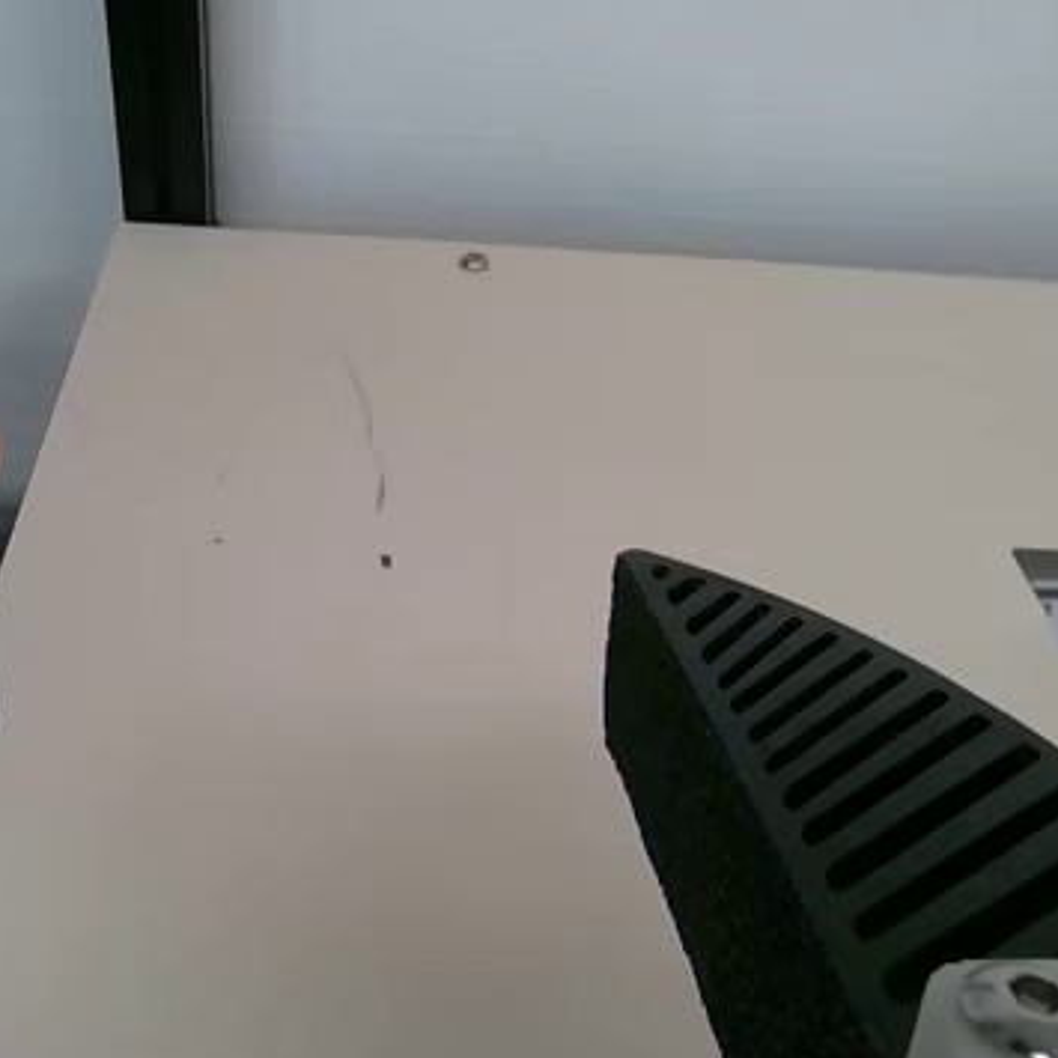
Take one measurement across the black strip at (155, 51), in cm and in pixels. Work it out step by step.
Physical span ≈ 4.0 cm
Edges: (111, 53), (204, 49)
Span in pixels = √((204 − 111)² + (53 − 49)²) = 93 px
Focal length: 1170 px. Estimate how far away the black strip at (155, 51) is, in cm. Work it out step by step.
Distance from the camera = focal length × physical span ÷ span in pixels = 1170 × 4.0 ÷ 93 = 50.3 cm
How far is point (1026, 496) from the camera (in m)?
0.45
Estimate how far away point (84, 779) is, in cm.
33.1
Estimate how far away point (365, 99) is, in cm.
55.9
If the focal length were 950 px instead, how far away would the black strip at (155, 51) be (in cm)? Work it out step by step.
Distance from the camera = focal length × physical span ÷ span in pixels = 950 × 4.0 ÷ 93 = 40.9 cm
